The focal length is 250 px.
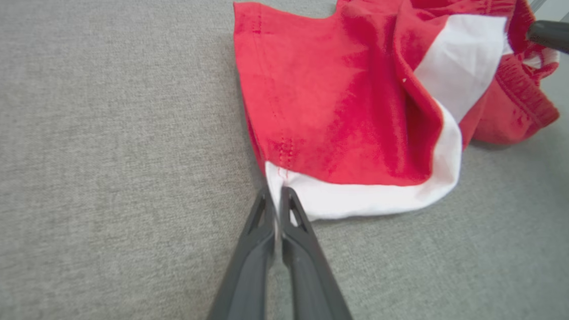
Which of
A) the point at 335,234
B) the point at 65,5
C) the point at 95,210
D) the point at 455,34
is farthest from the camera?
the point at 65,5

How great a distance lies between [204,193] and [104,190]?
42mm

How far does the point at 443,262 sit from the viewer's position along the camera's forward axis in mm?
134

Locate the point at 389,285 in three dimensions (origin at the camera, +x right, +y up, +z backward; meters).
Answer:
(0.052, -0.062, -0.118)

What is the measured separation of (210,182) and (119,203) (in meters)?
0.039

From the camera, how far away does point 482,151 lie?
20.2cm

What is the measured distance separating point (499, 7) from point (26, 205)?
0.882 feet

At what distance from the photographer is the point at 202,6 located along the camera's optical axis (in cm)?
21.8

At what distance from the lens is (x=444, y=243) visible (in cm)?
14.1

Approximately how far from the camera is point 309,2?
10.59 inches

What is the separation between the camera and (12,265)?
8.1 centimetres

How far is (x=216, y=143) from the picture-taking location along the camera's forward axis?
133 millimetres

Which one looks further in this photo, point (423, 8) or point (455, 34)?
point (423, 8)

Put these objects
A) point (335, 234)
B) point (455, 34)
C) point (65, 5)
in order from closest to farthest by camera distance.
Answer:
1. point (335, 234)
2. point (455, 34)
3. point (65, 5)

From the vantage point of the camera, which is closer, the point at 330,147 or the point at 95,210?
the point at 95,210

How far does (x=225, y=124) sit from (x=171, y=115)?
2.9 centimetres

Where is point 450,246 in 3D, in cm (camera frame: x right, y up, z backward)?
(9.8, -5.1, -14.1)

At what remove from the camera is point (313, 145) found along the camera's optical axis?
128mm

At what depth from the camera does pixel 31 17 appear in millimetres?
158

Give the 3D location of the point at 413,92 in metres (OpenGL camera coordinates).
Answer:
(0.072, 0.038, -0.142)

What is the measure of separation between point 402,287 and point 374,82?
0.391ft

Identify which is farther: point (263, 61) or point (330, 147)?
point (263, 61)

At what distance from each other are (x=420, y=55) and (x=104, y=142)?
17.6cm
